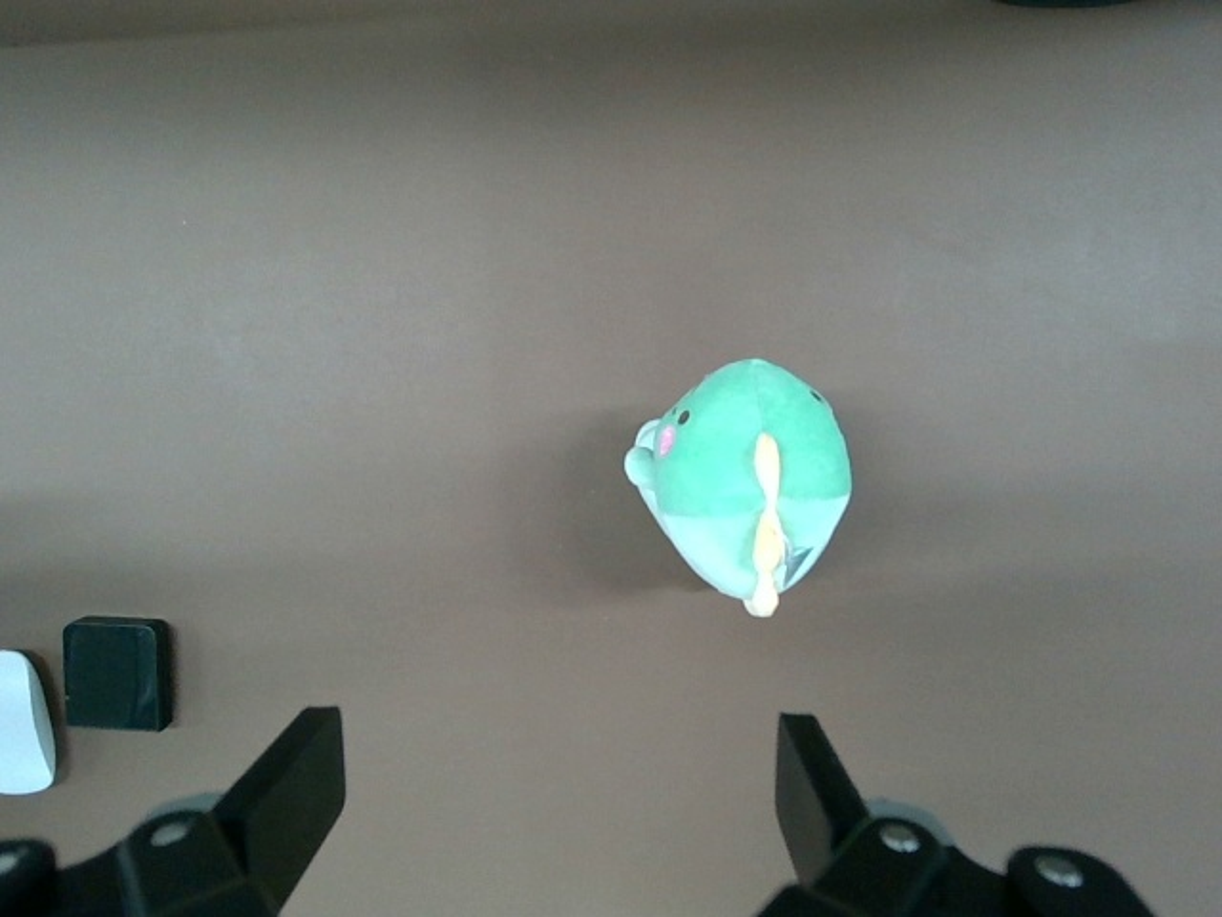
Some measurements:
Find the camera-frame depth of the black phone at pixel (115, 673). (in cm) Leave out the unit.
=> 55.2
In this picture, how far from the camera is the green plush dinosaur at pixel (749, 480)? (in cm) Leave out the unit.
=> 36.1
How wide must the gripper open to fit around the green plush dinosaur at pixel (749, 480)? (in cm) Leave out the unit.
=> 11.0
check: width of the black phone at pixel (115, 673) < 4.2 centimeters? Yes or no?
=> no
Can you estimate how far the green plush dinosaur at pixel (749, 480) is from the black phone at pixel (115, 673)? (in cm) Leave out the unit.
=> 50.5
